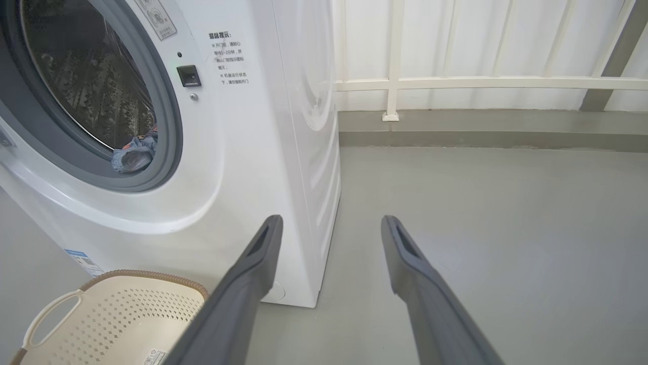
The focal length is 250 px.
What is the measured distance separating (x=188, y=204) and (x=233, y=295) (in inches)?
14.33

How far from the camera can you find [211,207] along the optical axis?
347 millimetres

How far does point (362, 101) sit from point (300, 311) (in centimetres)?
87.1

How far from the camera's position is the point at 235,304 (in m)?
0.062

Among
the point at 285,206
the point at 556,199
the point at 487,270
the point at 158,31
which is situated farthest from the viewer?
the point at 556,199

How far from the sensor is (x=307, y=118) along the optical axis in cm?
36.5

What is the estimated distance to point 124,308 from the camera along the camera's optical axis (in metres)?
0.477

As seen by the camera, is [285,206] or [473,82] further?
[473,82]

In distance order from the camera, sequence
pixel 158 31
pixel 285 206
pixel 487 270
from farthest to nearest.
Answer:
1. pixel 487 270
2. pixel 285 206
3. pixel 158 31

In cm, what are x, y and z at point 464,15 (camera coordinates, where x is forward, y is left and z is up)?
(81.5, -47.0, 56.8)

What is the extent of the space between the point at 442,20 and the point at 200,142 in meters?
0.917

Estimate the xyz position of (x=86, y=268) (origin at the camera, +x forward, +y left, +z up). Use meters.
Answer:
(0.551, 0.556, -0.196)

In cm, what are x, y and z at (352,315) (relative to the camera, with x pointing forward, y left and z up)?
(48.2, -5.3, -25.3)

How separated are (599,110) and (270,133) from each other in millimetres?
1434

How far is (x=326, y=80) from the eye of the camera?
0.473 metres

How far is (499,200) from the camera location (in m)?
0.700

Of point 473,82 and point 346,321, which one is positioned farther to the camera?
point 473,82

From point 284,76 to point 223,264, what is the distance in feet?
1.097

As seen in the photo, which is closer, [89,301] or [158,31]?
[158,31]

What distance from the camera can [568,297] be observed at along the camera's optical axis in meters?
0.462

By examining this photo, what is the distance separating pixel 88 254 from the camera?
504mm

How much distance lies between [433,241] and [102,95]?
2.786ft

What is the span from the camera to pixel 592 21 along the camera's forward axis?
764 millimetres
